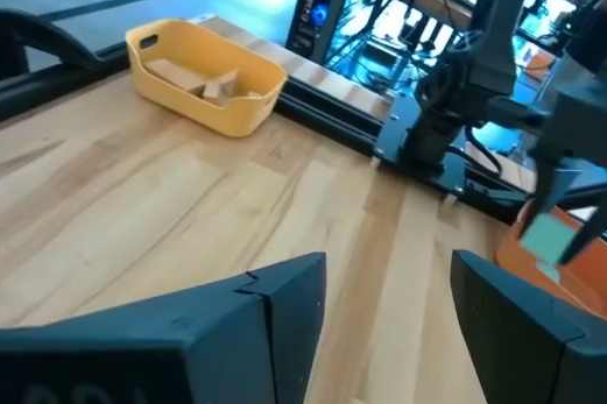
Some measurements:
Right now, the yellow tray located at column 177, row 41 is 0.45 metres from the gripper tips.
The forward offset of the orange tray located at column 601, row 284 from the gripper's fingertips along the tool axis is 0.28 metres.
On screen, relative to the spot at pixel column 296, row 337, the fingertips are higher.
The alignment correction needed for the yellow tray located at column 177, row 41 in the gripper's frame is 0.22 metres to the left and 0.08 metres up.
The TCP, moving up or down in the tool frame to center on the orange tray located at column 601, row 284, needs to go 0.18 metres down.
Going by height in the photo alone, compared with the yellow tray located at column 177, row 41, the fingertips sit lower.
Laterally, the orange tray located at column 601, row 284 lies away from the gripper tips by 0.28 metres to the right.
